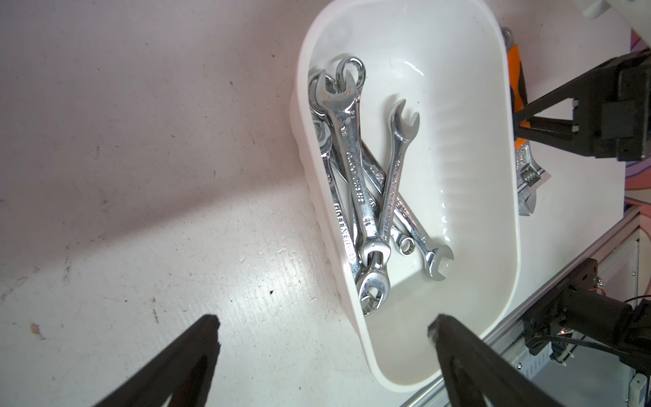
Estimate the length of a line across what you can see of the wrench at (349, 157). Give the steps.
Physical size ≈ 12.8 cm
Edges: (336, 93), (369, 255)
Size in pixels = √((369 − 336)² + (255 − 93)²) = 165 px
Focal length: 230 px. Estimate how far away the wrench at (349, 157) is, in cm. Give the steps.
Depth = focal length × physical size ÷ size in pixels = 230 × 12.8 ÷ 165 = 17.8 cm
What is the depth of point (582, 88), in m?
0.194
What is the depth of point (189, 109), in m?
0.147
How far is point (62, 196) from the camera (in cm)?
12.8
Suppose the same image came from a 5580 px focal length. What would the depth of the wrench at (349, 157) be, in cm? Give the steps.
Depth = focal length × physical size ÷ size in pixels = 5580 × 12.8 ÷ 165 = 432.9 cm
